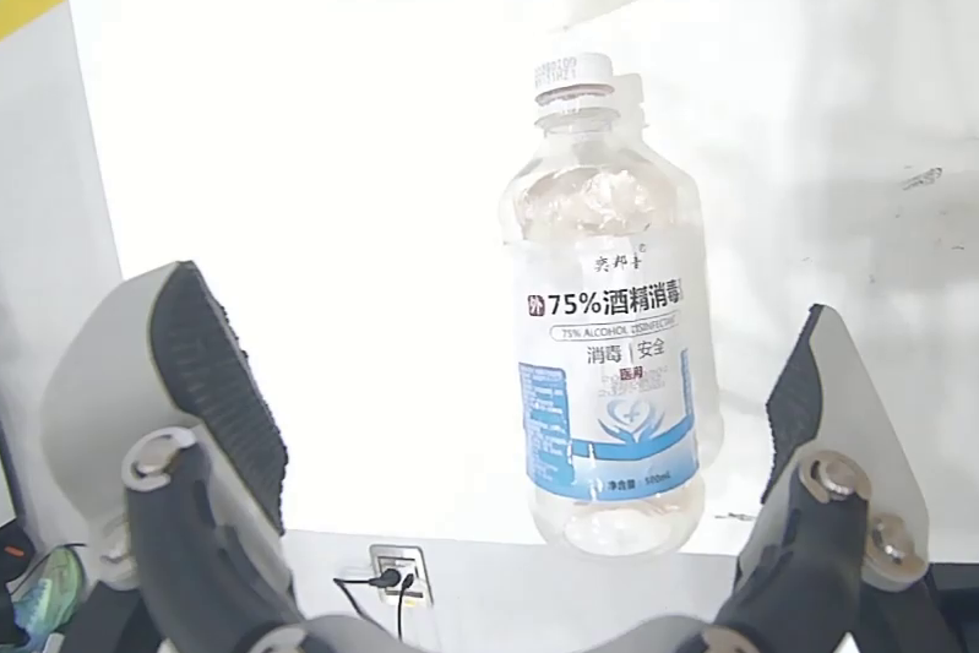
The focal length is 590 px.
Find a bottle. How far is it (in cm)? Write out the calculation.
Pixel: (601, 229)
Edge pixels: (585, 52), (631, 554)
Size in the image = √((631 - 585)² + (554 - 52)²) = 504 px
True size ≈ 17.4 cm
Depth = focal length · true size / size in the image = 590 · 17.4 / 504 = 20.4 cm
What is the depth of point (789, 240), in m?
0.22
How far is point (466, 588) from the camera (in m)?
1.04
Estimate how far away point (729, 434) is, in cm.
24.3
